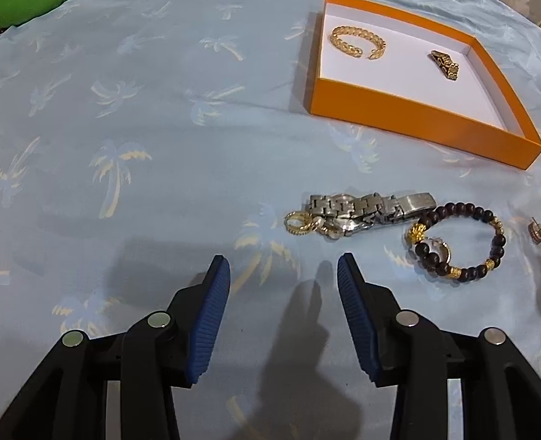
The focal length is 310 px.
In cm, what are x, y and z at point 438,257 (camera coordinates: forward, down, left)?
(14.4, 2.2, -8.9)

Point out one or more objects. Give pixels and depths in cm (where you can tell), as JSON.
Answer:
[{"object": "silver watch", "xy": [360, 210], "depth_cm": 15.4}, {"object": "bead bracelet", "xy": [455, 242]}, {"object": "light blue palm-print sheet", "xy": [133, 138], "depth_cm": 17.8}]

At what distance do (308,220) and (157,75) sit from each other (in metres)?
0.171

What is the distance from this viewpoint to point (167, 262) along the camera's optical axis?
14.1 cm

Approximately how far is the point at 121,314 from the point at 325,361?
0.094 m

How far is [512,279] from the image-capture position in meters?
0.146

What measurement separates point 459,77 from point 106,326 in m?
0.376

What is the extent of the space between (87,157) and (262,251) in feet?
0.417

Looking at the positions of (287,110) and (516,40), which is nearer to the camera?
(287,110)

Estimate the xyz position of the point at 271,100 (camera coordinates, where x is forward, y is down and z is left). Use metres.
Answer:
(0.206, -0.085, 0.000)

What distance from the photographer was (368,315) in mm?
84

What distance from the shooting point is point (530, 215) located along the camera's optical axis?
0.172 metres

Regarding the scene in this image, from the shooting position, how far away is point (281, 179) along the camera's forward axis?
0.558 ft

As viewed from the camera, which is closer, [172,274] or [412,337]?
[412,337]

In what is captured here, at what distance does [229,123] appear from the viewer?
19.0 cm

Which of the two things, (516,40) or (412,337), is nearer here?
(412,337)

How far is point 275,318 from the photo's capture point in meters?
0.132

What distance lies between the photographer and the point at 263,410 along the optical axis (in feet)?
0.362
